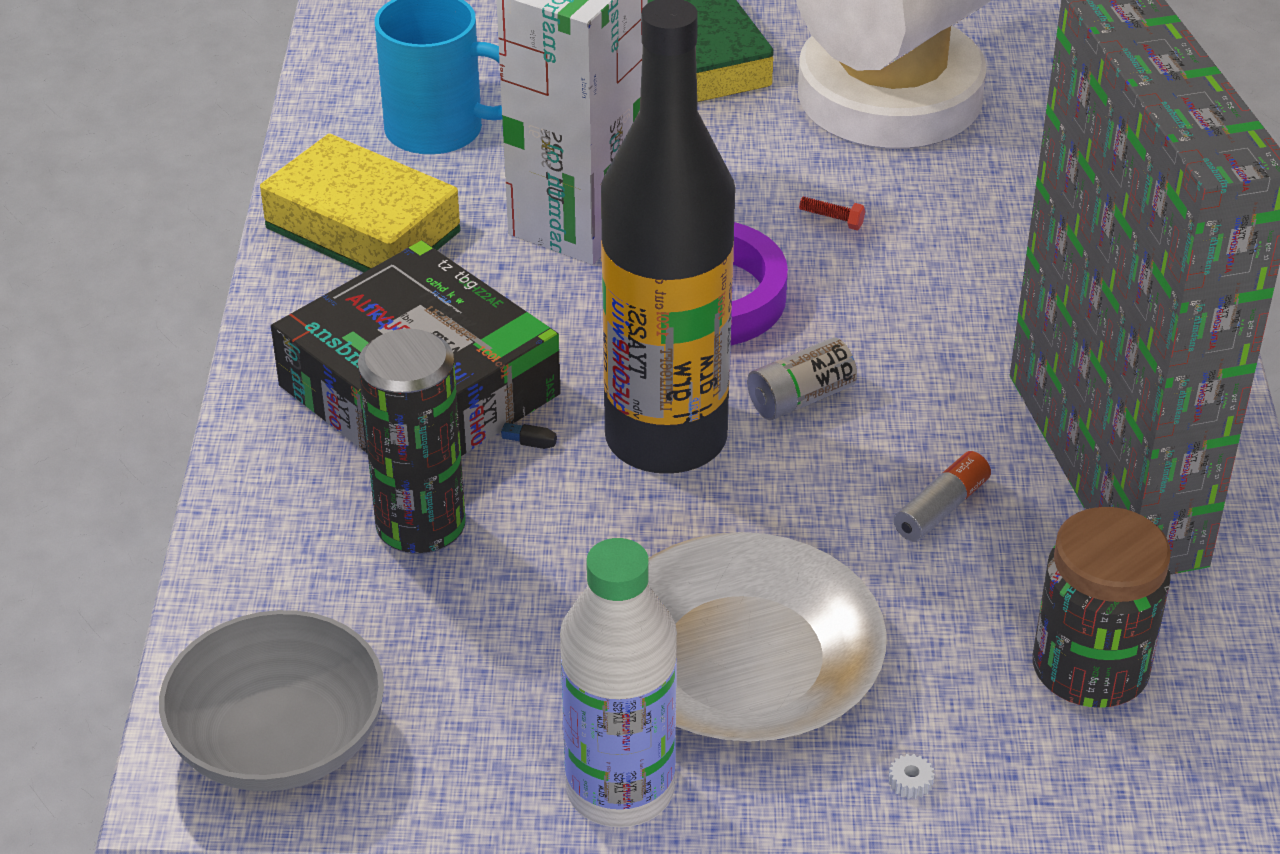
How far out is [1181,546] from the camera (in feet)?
4.413

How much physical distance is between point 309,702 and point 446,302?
0.297m

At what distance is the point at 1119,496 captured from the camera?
1.342 metres

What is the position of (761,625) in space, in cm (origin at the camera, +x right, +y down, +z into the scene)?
(6.9, 11.2, 132.6)

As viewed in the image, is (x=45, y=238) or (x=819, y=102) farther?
(x=45, y=238)

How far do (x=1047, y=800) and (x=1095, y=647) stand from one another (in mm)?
85

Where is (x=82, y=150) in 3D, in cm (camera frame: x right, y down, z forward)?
(-65.3, -32.4, 275.6)

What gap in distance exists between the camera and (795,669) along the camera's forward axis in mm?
1302

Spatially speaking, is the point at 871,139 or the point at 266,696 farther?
the point at 871,139

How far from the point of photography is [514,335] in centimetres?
144.1

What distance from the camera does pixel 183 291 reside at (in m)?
2.561

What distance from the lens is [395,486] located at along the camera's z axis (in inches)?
52.51

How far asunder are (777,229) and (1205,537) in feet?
1.306

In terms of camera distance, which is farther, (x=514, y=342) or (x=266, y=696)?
(x=514, y=342)

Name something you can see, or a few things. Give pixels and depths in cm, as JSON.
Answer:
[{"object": "gear", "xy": [912, 769], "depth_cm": 124.8}, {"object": "box", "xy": [439, 303], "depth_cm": 146.4}]

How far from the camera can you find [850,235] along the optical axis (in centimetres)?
159.8

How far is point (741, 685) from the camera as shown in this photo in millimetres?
1293

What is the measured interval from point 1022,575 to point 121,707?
104.0 cm
